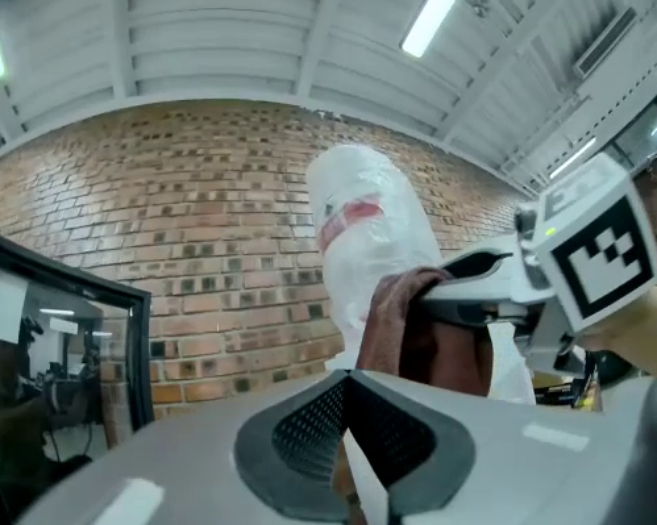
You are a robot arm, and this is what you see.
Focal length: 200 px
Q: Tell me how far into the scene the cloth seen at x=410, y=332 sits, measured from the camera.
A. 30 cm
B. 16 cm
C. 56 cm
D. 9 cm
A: B. 16 cm
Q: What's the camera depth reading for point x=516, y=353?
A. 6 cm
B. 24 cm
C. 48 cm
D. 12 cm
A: B. 24 cm
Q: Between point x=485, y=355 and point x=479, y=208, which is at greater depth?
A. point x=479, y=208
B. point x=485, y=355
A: A. point x=479, y=208
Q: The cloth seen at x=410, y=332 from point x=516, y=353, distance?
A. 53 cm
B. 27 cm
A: B. 27 cm
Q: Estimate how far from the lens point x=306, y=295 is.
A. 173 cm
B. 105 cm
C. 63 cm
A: C. 63 cm
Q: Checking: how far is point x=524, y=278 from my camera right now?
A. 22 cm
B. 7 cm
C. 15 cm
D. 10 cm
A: D. 10 cm
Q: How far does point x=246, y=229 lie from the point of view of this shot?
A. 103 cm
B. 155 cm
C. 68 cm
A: C. 68 cm
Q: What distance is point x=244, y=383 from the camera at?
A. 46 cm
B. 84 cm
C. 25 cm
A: A. 46 cm
